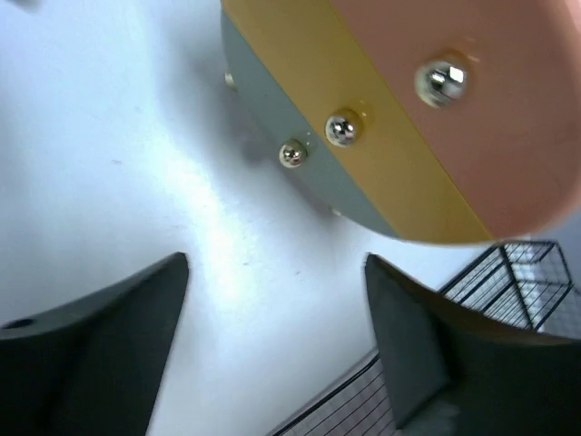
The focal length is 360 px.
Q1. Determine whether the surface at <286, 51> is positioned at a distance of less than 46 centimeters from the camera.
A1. Yes.

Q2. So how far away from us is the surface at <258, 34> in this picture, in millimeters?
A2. 218 millimeters or so.

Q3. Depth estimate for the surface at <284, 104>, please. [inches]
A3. I'd estimate 9.9 inches.

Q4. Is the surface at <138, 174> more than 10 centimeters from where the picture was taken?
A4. Yes.

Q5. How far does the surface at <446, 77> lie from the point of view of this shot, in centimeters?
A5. Depth: 14.1 centimeters.

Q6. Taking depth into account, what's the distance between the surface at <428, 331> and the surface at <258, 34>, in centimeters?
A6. Close to 20.3 centimeters.

